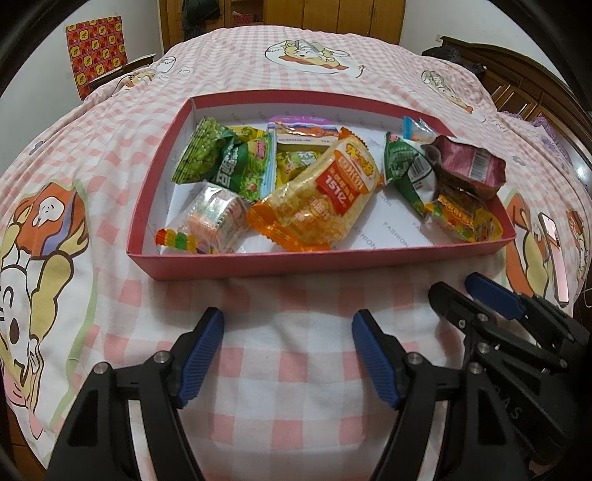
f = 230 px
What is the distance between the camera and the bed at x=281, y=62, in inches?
Approximately 16.4 inches.
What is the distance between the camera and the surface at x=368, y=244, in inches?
Approximately 5.4 inches.
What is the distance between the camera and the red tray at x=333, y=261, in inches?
Approximately 4.2 inches.
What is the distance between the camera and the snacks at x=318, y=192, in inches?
Approximately 4.4 inches.
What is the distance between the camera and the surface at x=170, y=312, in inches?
Approximately 4.3 inches.
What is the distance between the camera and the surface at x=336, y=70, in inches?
Approximately 16.6 inches.
